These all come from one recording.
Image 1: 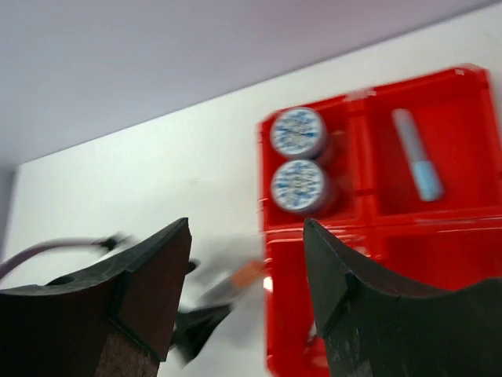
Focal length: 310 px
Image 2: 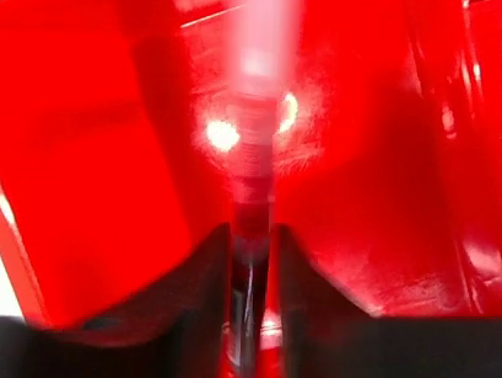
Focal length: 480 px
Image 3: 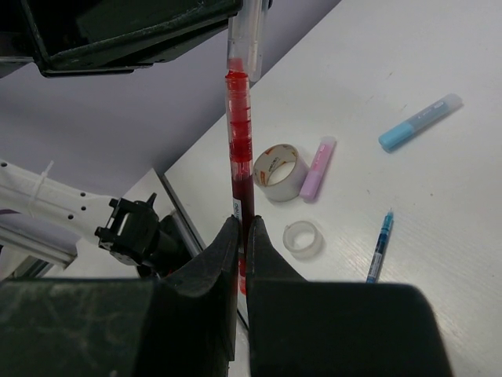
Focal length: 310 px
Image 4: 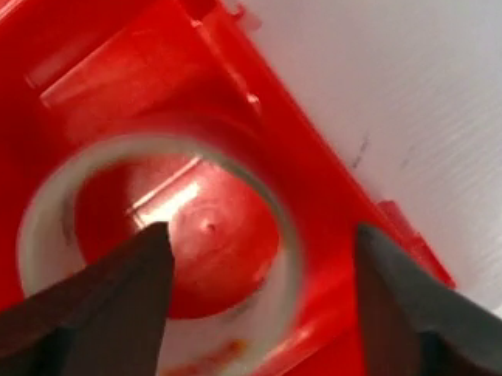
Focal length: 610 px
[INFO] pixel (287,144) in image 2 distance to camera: 0.169 m
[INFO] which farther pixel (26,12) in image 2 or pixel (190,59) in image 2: Pixel (190,59) in image 2
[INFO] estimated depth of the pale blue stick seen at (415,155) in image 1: 0.348 m
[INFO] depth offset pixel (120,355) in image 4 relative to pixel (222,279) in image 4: -0.130 m
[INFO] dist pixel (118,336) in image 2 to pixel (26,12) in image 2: 0.080 m
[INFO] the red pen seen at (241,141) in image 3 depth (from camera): 0.126 m
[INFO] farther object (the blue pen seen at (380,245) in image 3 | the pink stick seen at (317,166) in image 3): The pink stick
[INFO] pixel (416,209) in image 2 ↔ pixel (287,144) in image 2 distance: 0.050 m
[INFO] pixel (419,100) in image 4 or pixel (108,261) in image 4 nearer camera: Pixel (108,261) in image 4
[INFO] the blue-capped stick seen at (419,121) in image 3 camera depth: 0.425 m
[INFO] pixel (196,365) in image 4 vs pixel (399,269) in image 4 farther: Pixel (196,365) in image 4
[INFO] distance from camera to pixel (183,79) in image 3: 0.706 m
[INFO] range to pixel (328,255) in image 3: 0.403 m
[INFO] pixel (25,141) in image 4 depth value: 0.232 m
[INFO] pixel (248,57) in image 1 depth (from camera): 0.444 m
